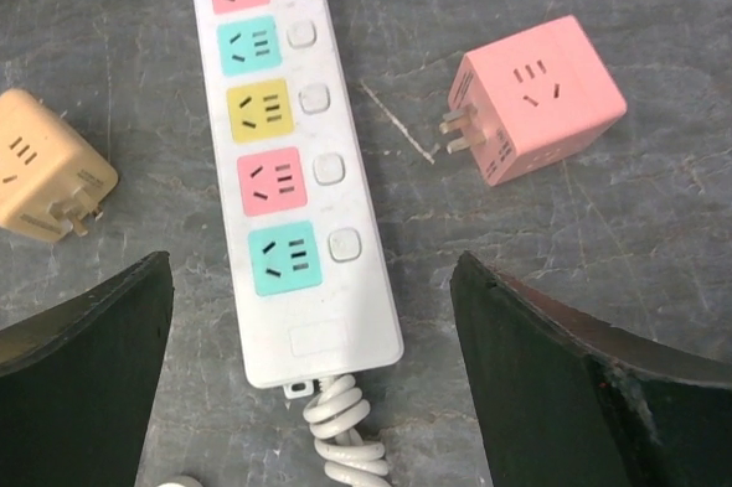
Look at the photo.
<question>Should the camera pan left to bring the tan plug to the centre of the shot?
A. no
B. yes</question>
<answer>B</answer>
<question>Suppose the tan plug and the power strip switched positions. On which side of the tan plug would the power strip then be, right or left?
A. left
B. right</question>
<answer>A</answer>
